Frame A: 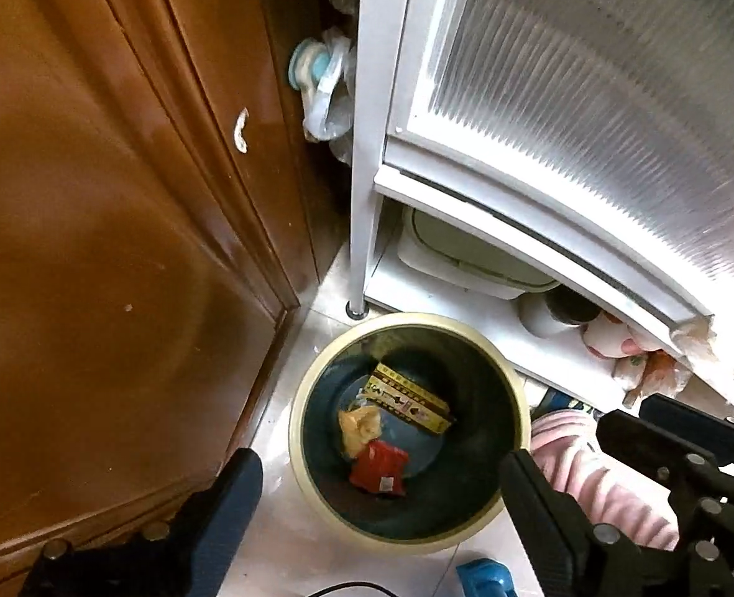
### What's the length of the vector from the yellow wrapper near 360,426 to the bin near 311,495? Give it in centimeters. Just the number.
21.2

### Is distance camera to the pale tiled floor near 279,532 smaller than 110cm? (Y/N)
Y

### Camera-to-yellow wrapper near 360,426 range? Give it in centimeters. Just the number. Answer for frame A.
52.9

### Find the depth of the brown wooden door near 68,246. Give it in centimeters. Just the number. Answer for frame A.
10.7

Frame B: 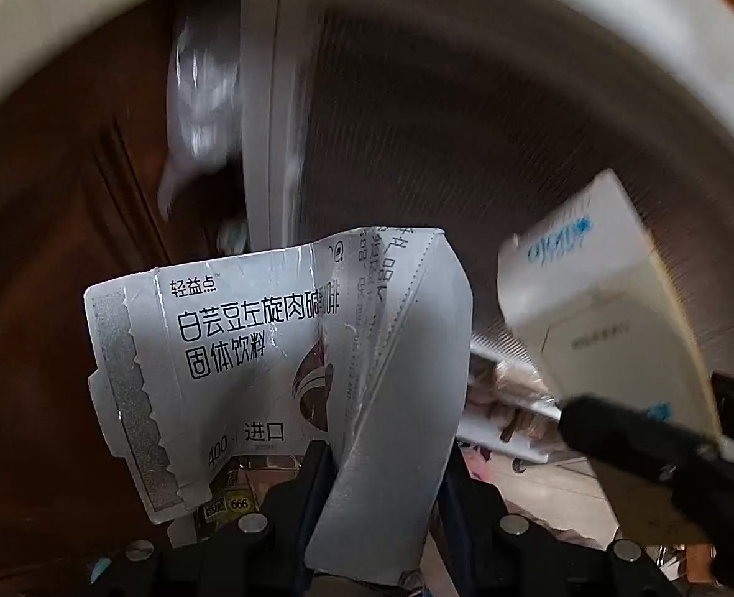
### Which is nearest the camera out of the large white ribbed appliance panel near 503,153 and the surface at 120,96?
surface at 120,96

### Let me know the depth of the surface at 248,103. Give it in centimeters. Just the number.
20.2

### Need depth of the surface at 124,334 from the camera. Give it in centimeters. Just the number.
12.0

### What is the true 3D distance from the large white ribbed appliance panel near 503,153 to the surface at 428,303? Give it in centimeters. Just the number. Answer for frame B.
14.2

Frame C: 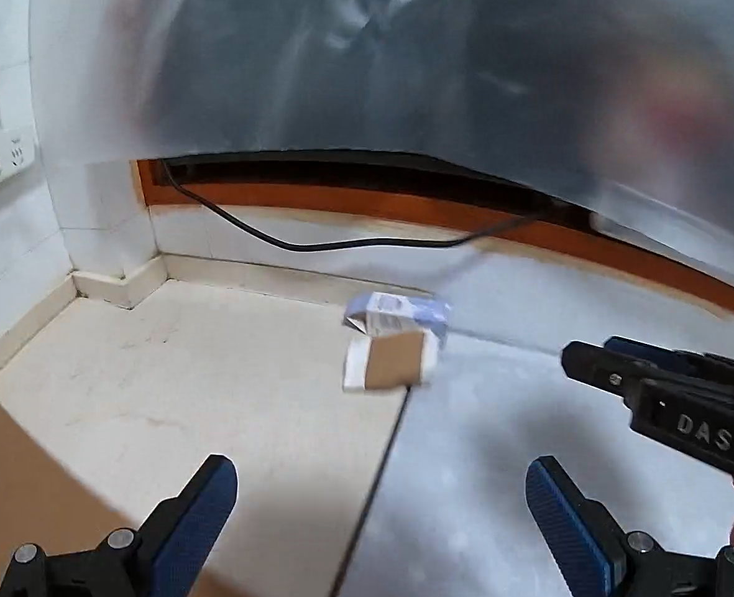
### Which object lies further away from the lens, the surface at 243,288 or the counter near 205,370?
surface at 243,288

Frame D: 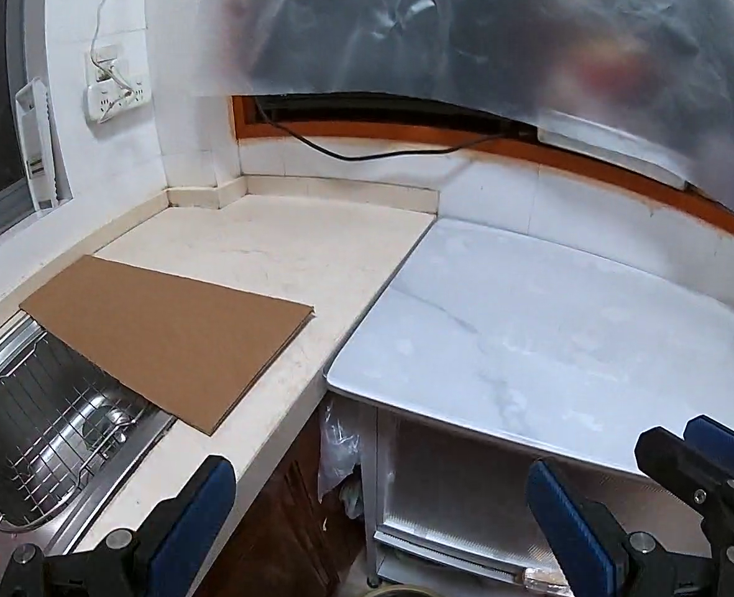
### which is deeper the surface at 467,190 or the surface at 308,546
surface at 467,190

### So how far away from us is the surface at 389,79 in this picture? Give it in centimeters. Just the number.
47.8

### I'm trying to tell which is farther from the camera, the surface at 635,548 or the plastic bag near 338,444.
plastic bag near 338,444

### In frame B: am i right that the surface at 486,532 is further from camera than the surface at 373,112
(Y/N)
N

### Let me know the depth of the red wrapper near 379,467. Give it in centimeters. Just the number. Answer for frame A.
51.7

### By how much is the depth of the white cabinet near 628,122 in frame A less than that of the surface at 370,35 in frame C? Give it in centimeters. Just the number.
11.0

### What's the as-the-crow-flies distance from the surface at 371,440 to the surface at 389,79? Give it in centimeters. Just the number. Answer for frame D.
46.8

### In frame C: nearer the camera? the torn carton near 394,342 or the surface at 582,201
surface at 582,201

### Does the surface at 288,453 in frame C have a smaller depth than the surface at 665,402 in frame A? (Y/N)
N

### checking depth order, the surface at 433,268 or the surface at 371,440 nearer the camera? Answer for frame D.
surface at 371,440

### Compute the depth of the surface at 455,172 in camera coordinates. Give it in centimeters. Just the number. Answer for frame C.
32.9

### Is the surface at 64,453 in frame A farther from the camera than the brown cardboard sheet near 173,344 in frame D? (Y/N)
N

